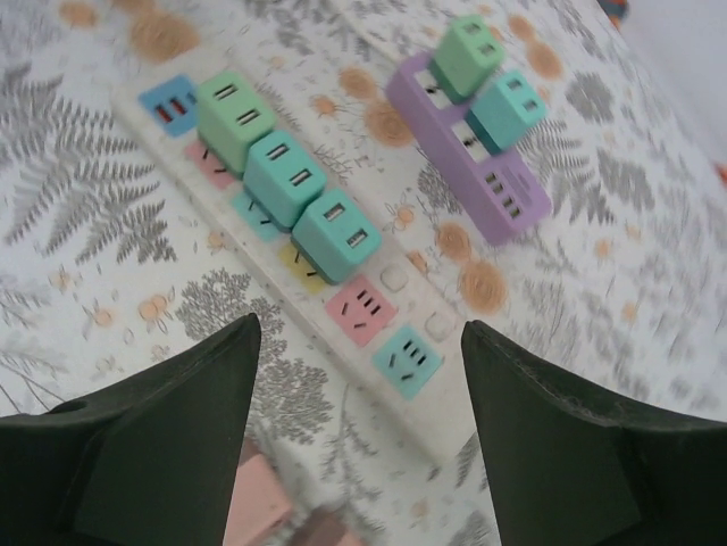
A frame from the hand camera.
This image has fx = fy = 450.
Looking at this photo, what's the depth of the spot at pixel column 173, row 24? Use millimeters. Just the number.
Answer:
321
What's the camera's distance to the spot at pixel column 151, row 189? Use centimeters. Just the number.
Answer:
28.3
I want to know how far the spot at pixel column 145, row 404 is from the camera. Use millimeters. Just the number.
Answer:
76
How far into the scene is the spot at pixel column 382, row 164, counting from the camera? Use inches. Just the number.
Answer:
13.5
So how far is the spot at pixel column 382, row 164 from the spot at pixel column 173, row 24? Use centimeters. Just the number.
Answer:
18.2
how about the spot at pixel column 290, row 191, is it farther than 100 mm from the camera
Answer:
yep
